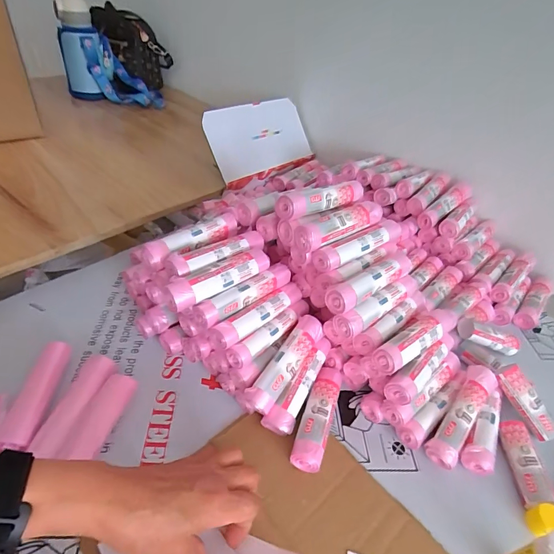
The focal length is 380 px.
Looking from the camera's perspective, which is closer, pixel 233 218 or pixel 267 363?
pixel 267 363

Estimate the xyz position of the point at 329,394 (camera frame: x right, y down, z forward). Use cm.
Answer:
(5.8, 12.9, 41.7)

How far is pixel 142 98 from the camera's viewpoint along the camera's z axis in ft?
2.987

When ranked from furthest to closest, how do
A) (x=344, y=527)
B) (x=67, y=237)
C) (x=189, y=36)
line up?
(x=189, y=36), (x=67, y=237), (x=344, y=527)

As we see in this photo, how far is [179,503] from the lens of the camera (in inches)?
10.69

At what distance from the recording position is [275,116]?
2.372 feet

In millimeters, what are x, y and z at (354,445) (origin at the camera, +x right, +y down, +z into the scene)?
(83, 180, 405)

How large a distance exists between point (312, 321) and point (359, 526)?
199 mm

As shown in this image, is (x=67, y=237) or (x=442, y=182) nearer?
(x=67, y=237)

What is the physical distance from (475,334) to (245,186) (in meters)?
0.476

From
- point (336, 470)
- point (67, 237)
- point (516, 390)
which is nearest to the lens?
point (336, 470)

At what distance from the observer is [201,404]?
42.4 cm

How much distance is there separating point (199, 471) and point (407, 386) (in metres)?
0.212

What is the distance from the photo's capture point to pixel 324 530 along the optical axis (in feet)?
1.100

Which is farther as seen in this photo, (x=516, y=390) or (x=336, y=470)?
(x=516, y=390)

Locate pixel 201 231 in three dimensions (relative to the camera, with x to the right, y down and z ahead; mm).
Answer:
(-86, -53, 432)

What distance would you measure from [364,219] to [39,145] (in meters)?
0.671

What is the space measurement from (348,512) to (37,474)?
25.9cm

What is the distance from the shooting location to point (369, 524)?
0.342 meters

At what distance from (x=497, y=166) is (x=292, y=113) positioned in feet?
1.335

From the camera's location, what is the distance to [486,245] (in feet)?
2.020

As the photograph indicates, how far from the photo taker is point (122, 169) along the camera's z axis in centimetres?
69.8

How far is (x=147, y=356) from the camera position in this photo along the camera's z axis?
0.464m
